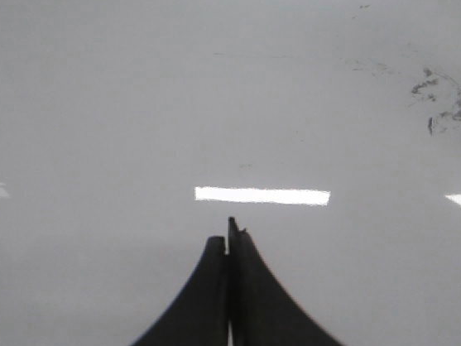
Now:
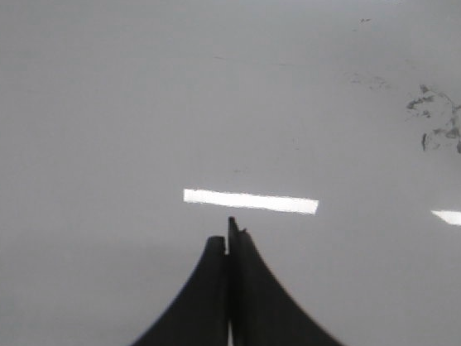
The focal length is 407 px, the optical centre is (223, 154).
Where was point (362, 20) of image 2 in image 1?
[361, 7]
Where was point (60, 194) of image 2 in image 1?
[69, 198]
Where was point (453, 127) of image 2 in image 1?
[459, 110]
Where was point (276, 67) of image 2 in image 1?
[276, 60]
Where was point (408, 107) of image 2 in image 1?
[412, 91]
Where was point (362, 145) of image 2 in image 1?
[367, 133]
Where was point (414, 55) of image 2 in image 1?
[416, 38]
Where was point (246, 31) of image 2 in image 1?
[244, 25]
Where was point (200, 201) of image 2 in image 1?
[207, 198]
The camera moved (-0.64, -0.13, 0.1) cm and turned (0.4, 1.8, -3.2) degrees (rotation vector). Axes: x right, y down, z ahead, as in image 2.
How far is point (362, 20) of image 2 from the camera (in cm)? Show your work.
Match in image 1: (361, 7)
Lens distortion: small
Without the rotation = (361, 7) rotated by (-0.4, -1.8, 3.2) degrees = (354, 19)
Disparity in x = 354 - 362 = -8 px, too small to triangulate
Depth ≈ 36.4 cm
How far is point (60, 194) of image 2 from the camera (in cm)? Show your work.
Match in image 1: (69, 198)
Lens distortion: small
Without the rotation = (69, 198) rotated by (-0.4, -1.8, 3.2) degrees = (52, 192)
Disparity in x = 52 - 60 = -8 px, too small to triangulate
Depth ≈ 33.7 cm
